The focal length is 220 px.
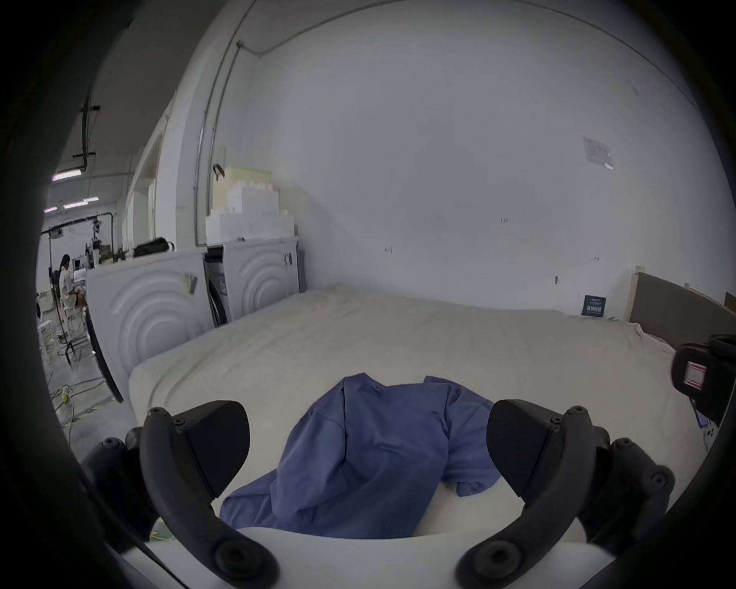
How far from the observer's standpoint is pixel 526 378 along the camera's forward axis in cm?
44.0

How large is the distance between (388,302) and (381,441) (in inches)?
31.20

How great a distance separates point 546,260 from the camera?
0.89 metres

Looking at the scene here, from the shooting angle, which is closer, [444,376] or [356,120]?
[444,376]

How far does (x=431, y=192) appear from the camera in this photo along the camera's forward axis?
106.3 cm

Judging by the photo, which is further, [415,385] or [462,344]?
[462,344]

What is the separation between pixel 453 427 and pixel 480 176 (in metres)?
1.14

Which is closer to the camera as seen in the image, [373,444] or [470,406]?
[373,444]

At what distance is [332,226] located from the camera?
136.1 centimetres

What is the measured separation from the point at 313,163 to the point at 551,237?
60.46 inches

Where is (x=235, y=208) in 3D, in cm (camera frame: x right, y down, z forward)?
(-71.2, -46.3, 96.6)

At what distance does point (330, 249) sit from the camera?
1.41m

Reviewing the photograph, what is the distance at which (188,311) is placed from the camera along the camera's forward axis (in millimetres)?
709

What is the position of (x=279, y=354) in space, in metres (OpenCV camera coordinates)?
(-0.262, 0.173, 0.587)

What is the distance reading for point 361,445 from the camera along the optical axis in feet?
0.97

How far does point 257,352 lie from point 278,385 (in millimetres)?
186

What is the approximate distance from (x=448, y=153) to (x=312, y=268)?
1.15m

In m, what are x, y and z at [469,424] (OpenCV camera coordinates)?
(0.176, 0.226, 0.309)

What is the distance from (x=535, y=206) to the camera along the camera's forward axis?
0.85 metres

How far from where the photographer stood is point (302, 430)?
0.33 metres

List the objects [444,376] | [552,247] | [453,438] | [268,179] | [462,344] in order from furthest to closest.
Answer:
[268,179] → [552,247] → [462,344] → [444,376] → [453,438]

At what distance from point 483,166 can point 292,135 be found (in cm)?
137.2

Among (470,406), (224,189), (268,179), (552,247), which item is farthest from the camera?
(268,179)
